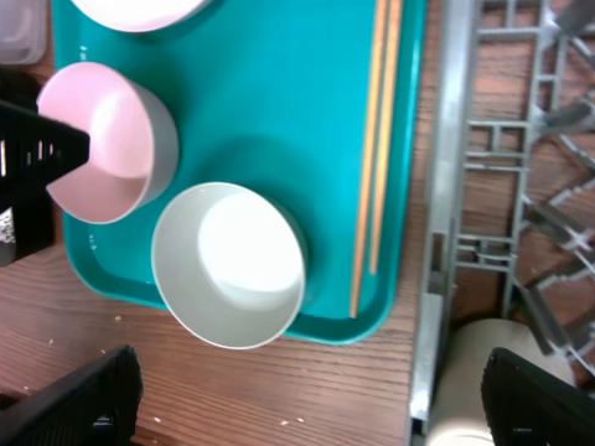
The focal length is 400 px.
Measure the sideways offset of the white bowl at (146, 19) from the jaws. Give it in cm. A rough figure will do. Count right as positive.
-13
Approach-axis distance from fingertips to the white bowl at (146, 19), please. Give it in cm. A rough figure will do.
28
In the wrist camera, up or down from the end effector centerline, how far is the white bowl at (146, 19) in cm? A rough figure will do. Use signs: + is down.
-9
